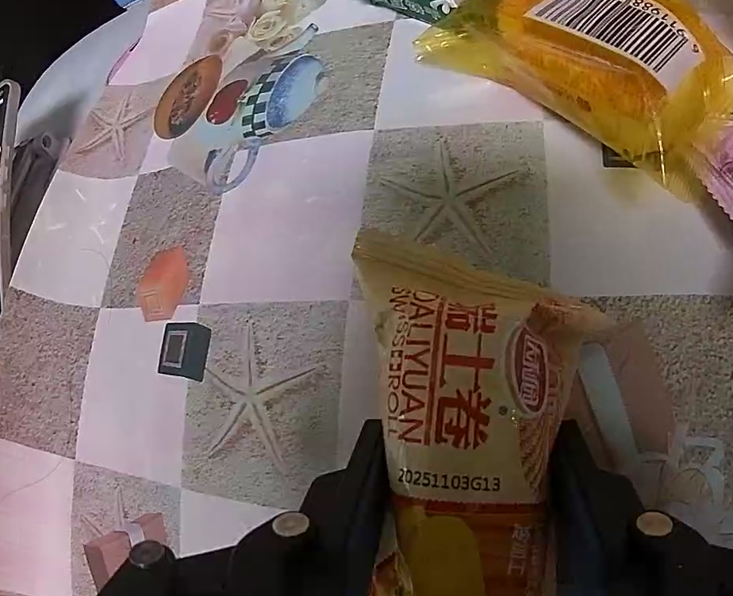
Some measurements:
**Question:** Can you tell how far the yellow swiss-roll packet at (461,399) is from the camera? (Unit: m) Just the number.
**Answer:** 0.09

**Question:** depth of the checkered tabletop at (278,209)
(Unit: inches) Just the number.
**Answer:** 7

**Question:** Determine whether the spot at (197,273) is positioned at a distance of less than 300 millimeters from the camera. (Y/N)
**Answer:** Y

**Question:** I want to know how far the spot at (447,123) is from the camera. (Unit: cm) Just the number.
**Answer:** 17

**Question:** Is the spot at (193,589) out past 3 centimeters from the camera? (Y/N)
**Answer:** Y

